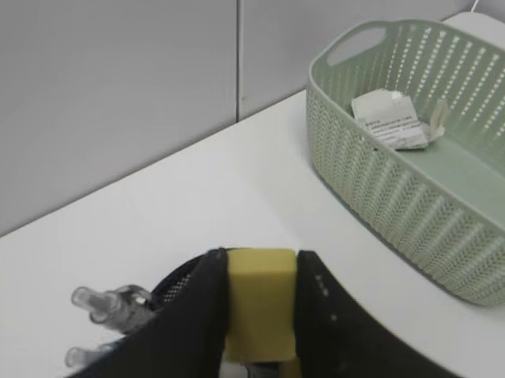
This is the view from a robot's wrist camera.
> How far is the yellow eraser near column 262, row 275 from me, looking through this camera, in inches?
4.2 inches
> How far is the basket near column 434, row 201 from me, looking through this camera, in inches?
8.4 inches
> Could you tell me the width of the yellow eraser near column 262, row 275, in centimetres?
1.8 centimetres
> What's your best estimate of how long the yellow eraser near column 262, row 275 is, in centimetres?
3.4 centimetres
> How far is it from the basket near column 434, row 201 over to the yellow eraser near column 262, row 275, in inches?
5.6 inches
